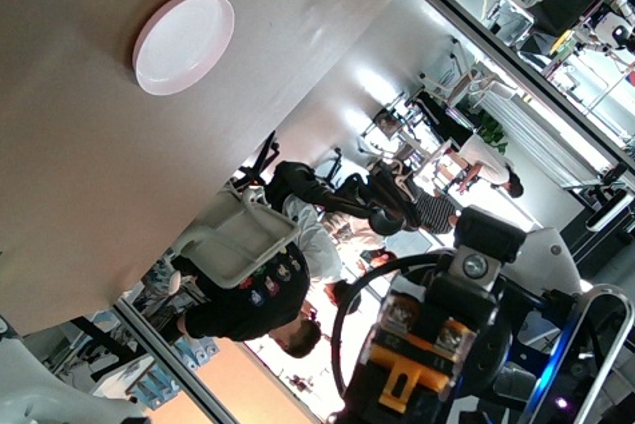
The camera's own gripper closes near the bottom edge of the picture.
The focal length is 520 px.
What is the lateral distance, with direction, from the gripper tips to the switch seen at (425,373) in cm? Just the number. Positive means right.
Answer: 4.8
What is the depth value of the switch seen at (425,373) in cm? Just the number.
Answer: 23.3
